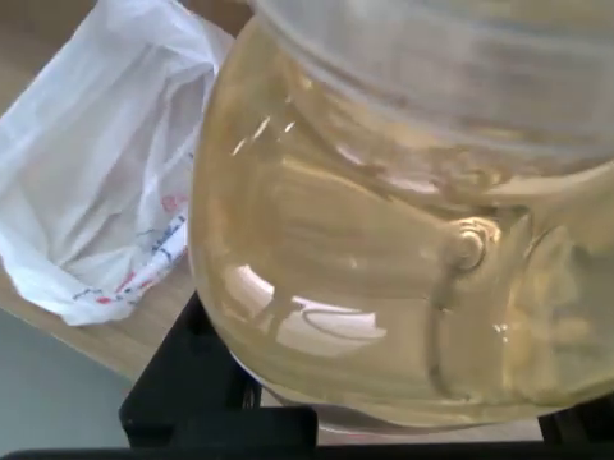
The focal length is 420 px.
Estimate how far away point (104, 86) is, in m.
0.453
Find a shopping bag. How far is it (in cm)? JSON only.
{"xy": [78, 219], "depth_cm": 46.5}
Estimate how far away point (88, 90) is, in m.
0.444
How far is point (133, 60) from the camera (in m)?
0.461
